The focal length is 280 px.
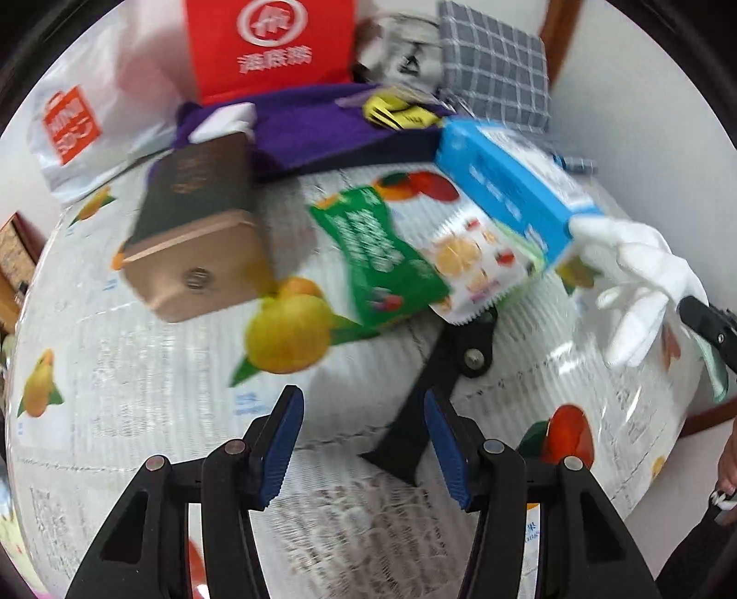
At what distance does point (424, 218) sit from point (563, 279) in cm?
13.1

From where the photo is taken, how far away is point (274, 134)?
26.7 centimetres

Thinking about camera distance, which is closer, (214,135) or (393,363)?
(393,363)

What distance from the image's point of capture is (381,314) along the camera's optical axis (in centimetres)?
14.4

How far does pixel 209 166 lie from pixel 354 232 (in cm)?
10.6

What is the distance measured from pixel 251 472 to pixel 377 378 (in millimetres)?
91

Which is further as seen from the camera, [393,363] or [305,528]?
[393,363]

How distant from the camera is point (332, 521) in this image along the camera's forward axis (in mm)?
110

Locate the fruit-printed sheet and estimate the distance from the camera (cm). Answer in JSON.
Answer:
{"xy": [138, 369], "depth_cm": 13.5}

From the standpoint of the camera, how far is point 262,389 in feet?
0.455

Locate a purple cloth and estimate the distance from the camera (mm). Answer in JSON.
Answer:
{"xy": [323, 129], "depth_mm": 276}

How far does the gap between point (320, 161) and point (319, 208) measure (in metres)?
0.058

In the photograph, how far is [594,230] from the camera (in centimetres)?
14.9

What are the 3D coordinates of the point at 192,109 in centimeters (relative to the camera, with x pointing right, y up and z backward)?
(-23.9, 29.5, -25.8)

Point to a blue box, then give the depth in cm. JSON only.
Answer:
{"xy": [511, 184], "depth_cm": 17.9}

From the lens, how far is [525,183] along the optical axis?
0.167m

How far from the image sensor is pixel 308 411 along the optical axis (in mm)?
136

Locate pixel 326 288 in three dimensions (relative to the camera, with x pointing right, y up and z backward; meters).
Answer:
(-0.023, 0.019, -0.174)

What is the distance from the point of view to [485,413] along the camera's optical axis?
140 mm

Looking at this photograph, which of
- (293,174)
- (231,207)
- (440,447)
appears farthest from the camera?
(293,174)

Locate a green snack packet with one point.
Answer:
(373,249)
